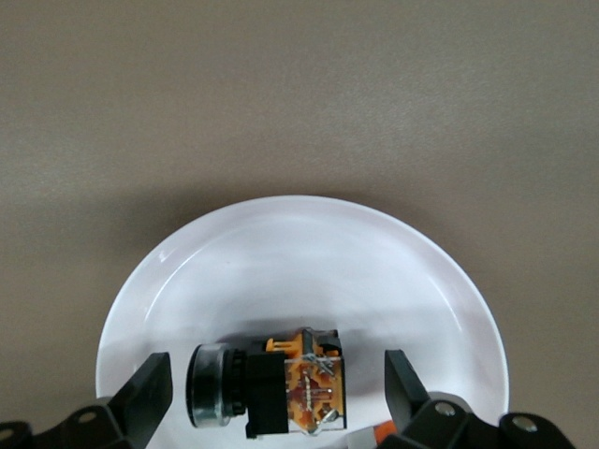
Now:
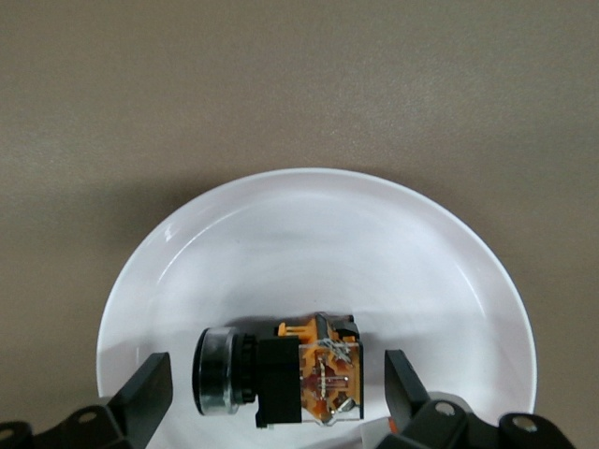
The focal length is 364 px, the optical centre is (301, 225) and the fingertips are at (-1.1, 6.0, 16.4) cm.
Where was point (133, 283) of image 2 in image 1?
[131, 301]
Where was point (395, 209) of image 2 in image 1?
[374, 231]
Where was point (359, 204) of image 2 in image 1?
[342, 226]
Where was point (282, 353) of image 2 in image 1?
[270, 367]
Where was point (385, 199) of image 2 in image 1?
[365, 222]
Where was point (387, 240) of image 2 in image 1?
[368, 260]
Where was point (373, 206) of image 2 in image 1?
[355, 228]
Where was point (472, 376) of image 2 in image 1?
[449, 382]
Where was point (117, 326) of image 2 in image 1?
[116, 339]
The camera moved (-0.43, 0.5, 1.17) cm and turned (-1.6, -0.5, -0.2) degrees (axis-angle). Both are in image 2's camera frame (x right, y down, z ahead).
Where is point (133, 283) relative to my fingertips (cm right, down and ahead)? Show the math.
Match in image 1: (131, 301)
Lens distortion: small
With the camera's turn undone = (131, 301) rotated by (1.6, 0.5, 0.2) degrees = (136, 290)
Disparity in y = 290 - 283 = 7 px, too small to triangulate
Estimated depth ≈ 15.3 cm
Right of the camera = (x - centre x) × depth / focal length = (133 - 301) × 15.3 / 364 = -7.1 cm
Down from the camera = (y - centre y) × depth / focal length = (283 - 225) × 15.3 / 364 = 2.4 cm
From the fingertips = (right, down, depth) - fingertips = (-7.1, 2.4, 15.3) - (-1.1, 6.0, 16.4) = (-6.0, -3.6, -1.1) cm
If I closed now, would that point be between the fingertips? no
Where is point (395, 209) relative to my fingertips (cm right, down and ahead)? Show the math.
Match in image 1: (374, 231)
Lens distortion: small
With the camera's turn undone = (374, 231) rotated by (1.6, 0.5, 0.2) degrees = (377, 221)
Disparity in x = 377 - 395 = -18 px
Pixels from centre = 377 - 301 = 76 px
Depth = (focal length × move right - pixels from centre × move ahead) / disparity = (364 × (-0.43) - 76 × 1.17) / (-18) = (-156.52 - 88.92) / (-18) = -245.44 / (-18) = 13.6 cm
Right of the camera = (x - centre x) × depth / focal length = (395 - 301) × 13.6 / 364 = 3.5 cm
Down from the camera = (y - centre y) × depth / focal length = (209 - 225) × 13.6 / 364 = -0.6 cm
From the fingertips = (right, down, depth) - fingertips = (3.5, -0.6, 13.6) - (-1.1, 6.0, 16.4) = (4.6, -6.6, -2.8) cm
If I closed now, would that point be between the fingertips? no
